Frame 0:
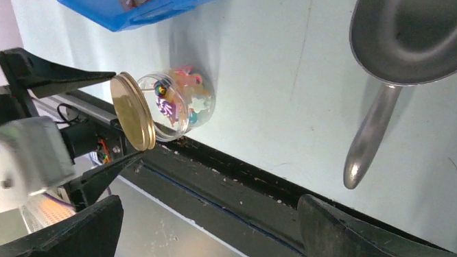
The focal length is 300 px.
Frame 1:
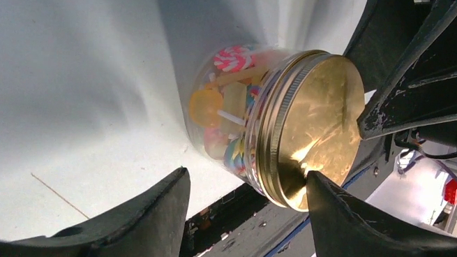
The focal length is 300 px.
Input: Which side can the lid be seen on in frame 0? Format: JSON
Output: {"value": "left"}
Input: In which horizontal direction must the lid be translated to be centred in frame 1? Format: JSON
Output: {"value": "left"}
